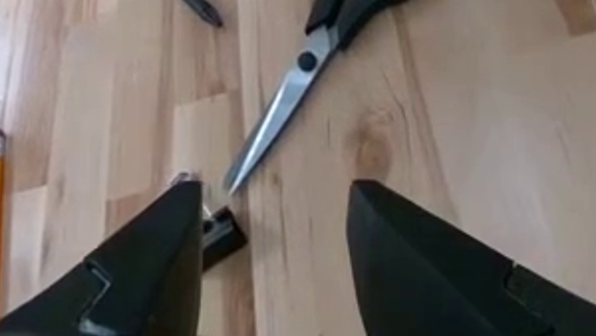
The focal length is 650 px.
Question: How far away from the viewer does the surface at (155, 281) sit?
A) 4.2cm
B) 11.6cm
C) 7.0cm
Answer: C

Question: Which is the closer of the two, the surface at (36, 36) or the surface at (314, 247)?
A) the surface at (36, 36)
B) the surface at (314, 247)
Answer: B

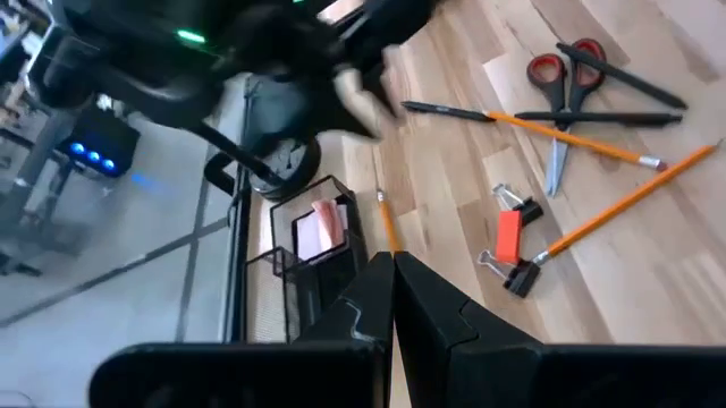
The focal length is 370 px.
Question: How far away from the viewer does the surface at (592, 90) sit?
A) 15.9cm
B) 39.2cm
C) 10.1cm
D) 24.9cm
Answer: B

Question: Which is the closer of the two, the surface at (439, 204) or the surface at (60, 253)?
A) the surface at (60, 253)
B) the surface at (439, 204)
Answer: B

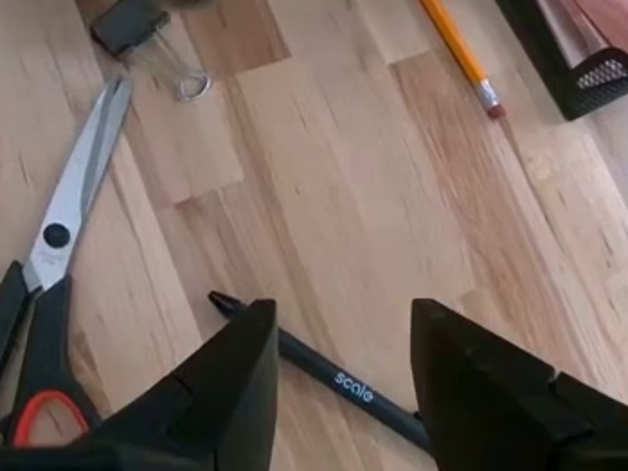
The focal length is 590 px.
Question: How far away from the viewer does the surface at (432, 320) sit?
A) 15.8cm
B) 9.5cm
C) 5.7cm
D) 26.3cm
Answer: B

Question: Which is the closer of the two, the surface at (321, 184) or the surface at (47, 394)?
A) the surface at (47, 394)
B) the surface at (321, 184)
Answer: A

